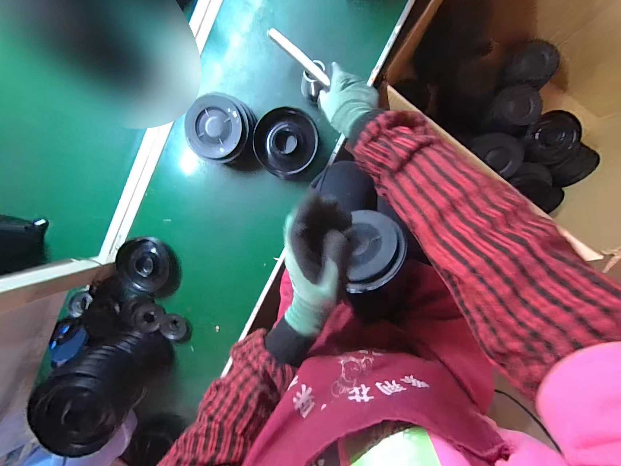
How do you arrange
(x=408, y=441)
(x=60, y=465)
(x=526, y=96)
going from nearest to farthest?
(x=408, y=441), (x=60, y=465), (x=526, y=96)

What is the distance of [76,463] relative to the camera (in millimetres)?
502

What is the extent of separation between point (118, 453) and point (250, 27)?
958 millimetres

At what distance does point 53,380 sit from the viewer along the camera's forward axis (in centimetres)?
43.1

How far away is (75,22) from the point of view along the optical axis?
634 millimetres

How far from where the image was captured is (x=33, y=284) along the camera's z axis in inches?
17.40

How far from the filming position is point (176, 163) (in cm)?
56.1

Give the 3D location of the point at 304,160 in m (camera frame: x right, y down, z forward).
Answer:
(-0.011, -0.141, 0.519)

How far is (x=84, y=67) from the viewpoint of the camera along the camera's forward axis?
2.270 feet

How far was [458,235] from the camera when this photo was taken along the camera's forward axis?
249 millimetres

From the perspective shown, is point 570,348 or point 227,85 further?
point 227,85

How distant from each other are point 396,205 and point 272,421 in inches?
10.50

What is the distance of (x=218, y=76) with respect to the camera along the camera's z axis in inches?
21.22

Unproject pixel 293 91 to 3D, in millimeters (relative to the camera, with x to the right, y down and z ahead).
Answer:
(-34, -279, 527)

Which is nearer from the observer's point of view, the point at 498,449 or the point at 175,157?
the point at 498,449

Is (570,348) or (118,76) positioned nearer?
(570,348)

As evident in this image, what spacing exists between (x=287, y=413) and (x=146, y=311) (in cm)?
45.9

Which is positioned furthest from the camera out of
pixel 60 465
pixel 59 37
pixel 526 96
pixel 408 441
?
pixel 526 96

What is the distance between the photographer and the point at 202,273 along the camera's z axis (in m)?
0.581

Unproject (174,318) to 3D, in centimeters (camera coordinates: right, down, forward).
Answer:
(-30.7, 19.2, 60.2)

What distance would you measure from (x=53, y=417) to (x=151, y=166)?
0.462 m

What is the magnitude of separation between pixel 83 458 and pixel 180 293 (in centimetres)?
34.8

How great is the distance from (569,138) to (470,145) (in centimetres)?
24.3
